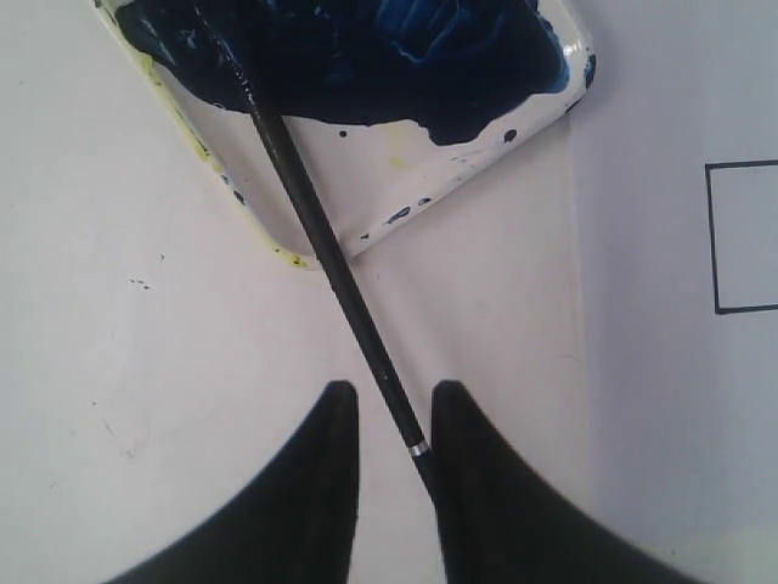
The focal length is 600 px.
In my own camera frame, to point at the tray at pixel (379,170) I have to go up.
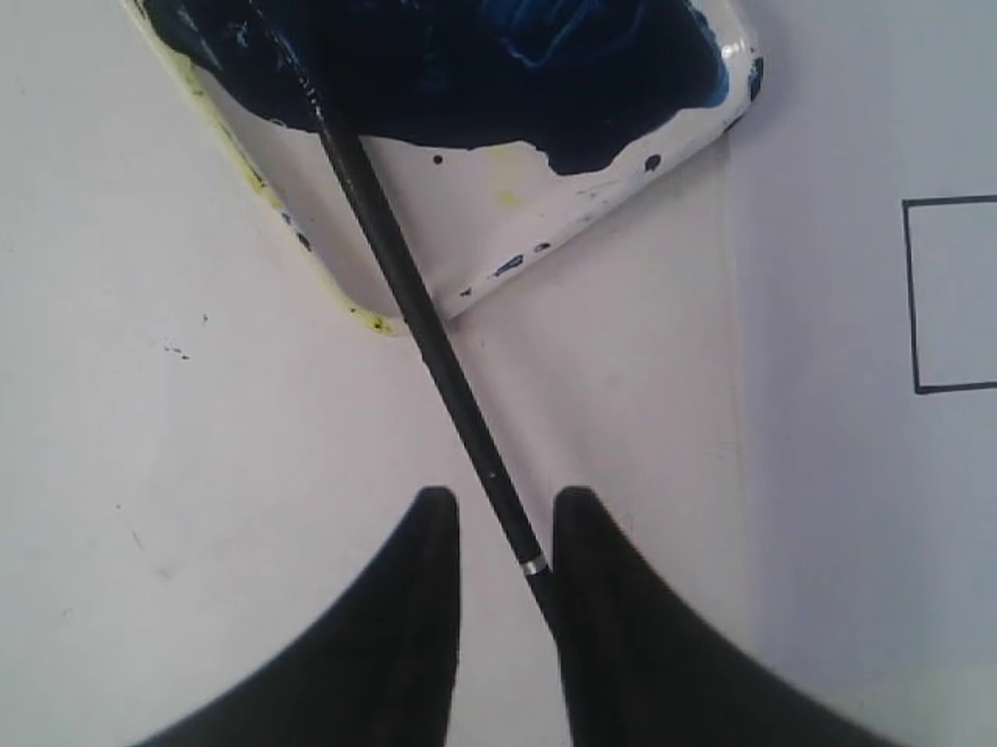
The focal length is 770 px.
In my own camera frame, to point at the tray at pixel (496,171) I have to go up.
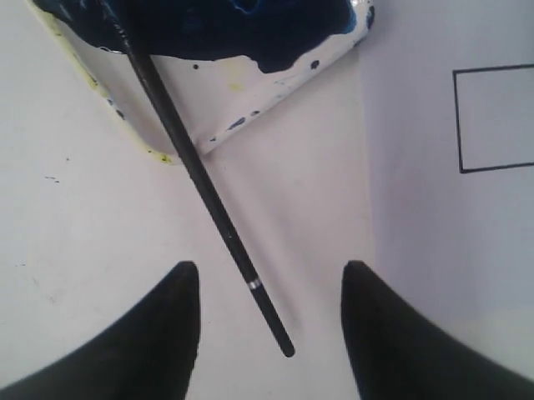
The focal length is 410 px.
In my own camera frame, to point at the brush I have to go up.
